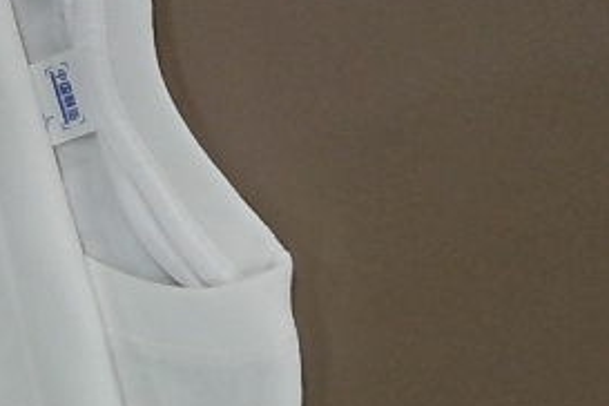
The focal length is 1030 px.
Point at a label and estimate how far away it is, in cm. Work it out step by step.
Pixel: (59, 79)
Opposite edges: (53, 57), (73, 137)
Apparent span = √((73 - 53)² + (137 - 57)²) = 82 px
Physical span ≈ 2.9 cm
Distance = focal length × physical span / apparent span = 1030 × 2.9 / 82 = 36.4 cm
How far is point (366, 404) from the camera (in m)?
0.330
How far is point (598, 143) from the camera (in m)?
0.316
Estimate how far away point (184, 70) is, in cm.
35.3
